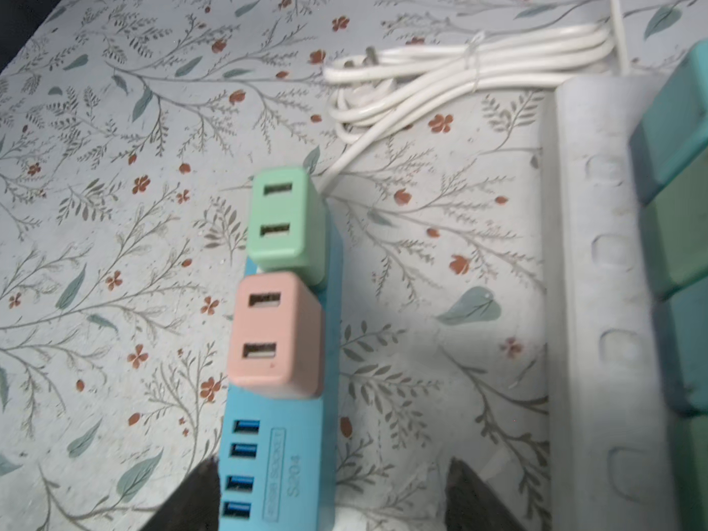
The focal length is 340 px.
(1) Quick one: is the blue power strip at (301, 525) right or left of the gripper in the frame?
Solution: left
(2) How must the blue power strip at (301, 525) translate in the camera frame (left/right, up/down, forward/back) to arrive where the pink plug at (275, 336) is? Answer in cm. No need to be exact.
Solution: 1 cm left, 7 cm up and 2 cm back
